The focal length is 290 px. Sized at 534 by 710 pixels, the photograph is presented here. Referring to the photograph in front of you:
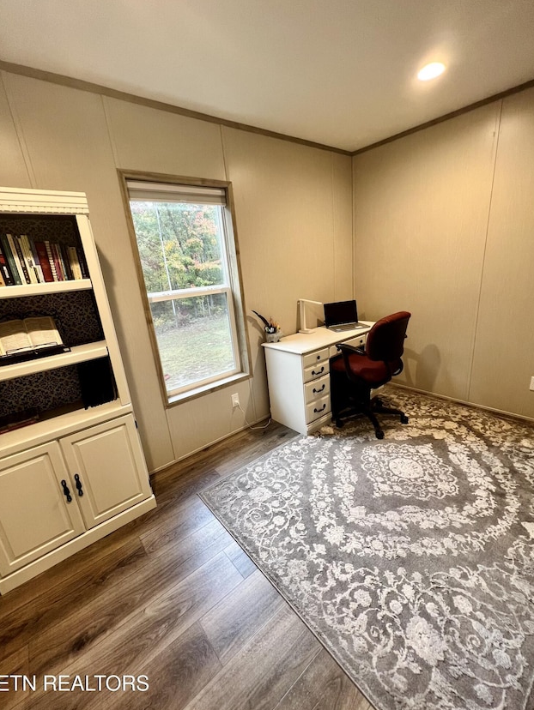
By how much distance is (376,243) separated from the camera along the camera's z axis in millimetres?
3054

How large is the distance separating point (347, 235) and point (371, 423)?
2.03m

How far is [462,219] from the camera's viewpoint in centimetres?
242

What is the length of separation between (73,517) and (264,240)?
2306 mm

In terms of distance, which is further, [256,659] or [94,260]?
[94,260]

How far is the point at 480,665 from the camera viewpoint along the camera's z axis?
1034 millimetres

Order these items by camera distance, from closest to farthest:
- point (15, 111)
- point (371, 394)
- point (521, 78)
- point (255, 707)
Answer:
point (255, 707) → point (15, 111) → point (521, 78) → point (371, 394)

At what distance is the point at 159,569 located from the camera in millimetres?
1478

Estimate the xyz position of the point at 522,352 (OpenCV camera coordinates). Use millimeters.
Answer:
(2059, -22, 2318)

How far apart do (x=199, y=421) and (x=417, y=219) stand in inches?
106

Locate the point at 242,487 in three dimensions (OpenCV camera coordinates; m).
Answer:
(-0.17, 0.89, 1.97)

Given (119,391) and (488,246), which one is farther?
(488,246)

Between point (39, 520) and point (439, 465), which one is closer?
point (39, 520)

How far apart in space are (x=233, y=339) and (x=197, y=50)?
179 cm

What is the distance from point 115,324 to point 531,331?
121 inches

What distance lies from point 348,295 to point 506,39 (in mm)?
2150

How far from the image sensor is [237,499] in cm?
187

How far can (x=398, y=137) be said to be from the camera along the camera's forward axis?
2.63 metres

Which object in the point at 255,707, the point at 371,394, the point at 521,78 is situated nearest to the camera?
the point at 255,707

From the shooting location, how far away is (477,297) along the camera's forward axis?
2.46 meters

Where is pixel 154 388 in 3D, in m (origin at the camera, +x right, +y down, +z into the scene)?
(-0.81, 0.24, 2.07)

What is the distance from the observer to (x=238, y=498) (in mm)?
1877

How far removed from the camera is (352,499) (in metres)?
1.79
